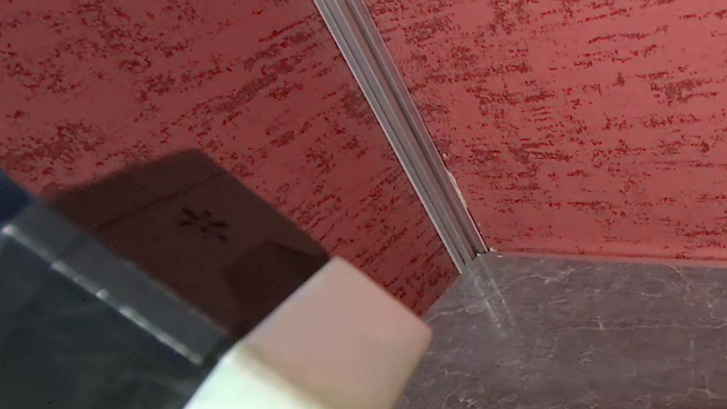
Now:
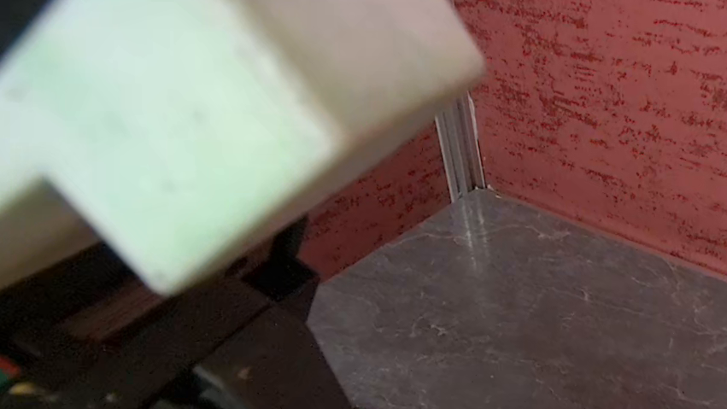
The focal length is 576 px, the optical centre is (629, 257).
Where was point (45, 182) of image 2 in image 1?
moved
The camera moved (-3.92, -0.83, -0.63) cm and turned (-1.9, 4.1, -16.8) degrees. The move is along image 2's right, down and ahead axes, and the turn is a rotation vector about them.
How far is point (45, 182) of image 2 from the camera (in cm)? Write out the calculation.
Same point in image 1: it moved, so can't triangulate
Estimated depth ≈ 5.2 cm
